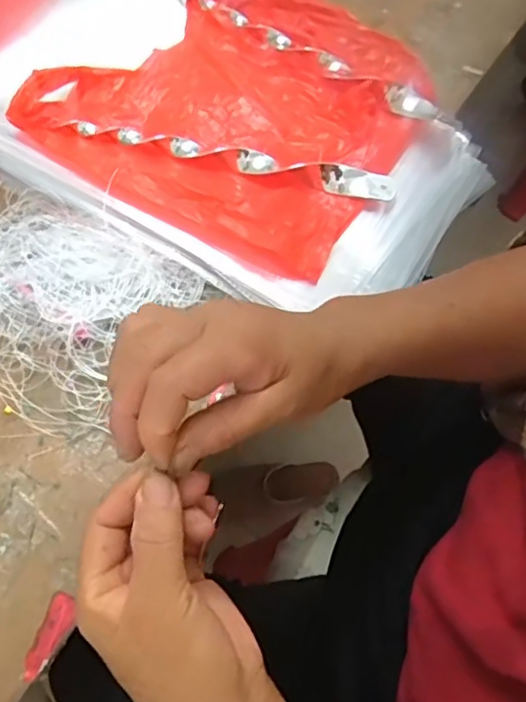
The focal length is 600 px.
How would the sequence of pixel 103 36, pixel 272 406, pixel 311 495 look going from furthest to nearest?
pixel 311 495 > pixel 103 36 > pixel 272 406

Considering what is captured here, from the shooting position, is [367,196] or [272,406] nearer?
[272,406]

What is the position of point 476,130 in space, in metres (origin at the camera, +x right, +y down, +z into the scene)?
(0.549, -0.573, 1.605)

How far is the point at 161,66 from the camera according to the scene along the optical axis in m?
0.523

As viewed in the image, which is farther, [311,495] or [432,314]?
[311,495]

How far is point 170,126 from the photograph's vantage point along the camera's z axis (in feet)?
1.622

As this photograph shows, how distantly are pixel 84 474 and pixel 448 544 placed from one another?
228mm

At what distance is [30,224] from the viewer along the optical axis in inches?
17.45

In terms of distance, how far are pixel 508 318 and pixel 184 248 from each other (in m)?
0.232

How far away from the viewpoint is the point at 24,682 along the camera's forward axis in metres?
0.338

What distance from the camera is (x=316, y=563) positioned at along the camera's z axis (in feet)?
1.918

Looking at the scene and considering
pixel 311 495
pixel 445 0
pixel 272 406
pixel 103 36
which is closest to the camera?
pixel 272 406

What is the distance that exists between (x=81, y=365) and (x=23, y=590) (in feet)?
0.485

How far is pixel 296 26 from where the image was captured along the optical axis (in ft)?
1.810

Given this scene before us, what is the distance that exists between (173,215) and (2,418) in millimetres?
191

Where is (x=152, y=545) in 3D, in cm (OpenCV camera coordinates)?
(-4.8, 8.3, 25.6)

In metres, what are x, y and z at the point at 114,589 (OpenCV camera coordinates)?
(-0.066, 0.105, 0.263)

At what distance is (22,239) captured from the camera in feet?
1.439

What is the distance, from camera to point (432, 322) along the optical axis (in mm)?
329

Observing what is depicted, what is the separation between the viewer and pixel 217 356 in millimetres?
257

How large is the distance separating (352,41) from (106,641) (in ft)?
1.682

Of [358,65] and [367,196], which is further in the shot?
[358,65]

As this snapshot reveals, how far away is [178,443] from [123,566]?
64mm
